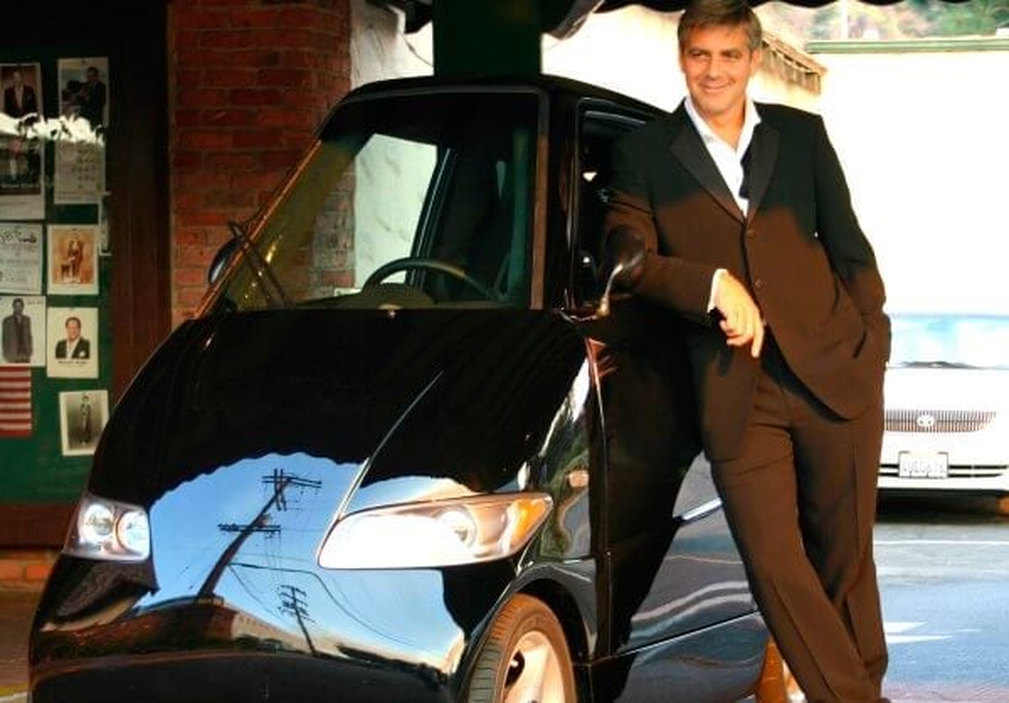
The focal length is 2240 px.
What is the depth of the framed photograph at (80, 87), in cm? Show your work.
Edge pixels: (92, 56), (92, 126)
Actual size ~ 34.0 cm
Apparent size = 126 - 56 = 70 px
Depth = focal length * actual size / apparent size = 2240 * 34.0 / 70 = 1088.0 cm
